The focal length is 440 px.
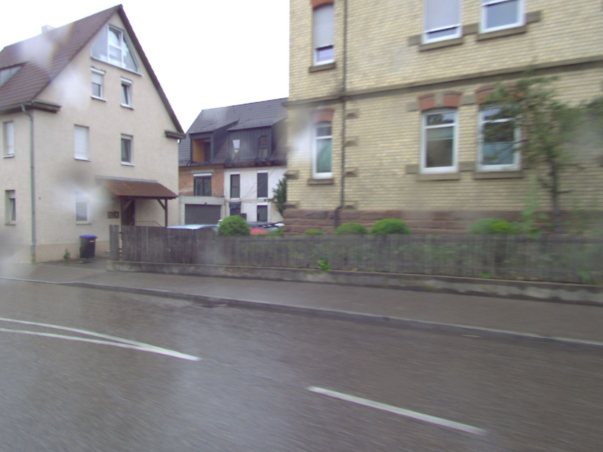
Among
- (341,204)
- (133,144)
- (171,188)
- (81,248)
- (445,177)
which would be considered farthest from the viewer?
(171,188)

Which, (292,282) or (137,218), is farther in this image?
(137,218)

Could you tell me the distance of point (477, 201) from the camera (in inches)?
408

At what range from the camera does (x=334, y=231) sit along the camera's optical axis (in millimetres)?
11729

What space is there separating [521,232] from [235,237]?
6.59m

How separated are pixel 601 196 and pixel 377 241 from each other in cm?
446

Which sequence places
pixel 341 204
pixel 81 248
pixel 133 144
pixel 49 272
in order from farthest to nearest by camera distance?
pixel 133 144 → pixel 81 248 → pixel 49 272 → pixel 341 204

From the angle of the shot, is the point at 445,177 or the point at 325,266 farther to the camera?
the point at 445,177

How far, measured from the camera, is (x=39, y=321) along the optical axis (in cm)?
1780

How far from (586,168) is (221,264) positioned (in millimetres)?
8488

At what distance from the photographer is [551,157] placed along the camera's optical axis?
30.5 ft

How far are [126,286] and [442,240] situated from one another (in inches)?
306

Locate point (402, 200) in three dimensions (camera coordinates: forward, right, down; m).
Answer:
(11.09, 2.45, -0.59)

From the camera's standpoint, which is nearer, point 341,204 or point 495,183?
point 495,183

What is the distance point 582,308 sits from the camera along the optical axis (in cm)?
714

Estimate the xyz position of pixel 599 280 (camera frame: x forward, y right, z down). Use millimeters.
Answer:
(7259, 4539, 808)

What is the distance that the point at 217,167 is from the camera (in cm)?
3668

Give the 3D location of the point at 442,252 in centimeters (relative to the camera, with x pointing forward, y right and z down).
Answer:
(858, 263, 48)

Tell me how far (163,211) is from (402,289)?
18753mm

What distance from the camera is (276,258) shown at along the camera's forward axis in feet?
35.8

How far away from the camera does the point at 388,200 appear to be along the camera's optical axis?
1126 centimetres

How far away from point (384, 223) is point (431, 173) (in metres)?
1.98

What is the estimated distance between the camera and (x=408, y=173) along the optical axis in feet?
36.1
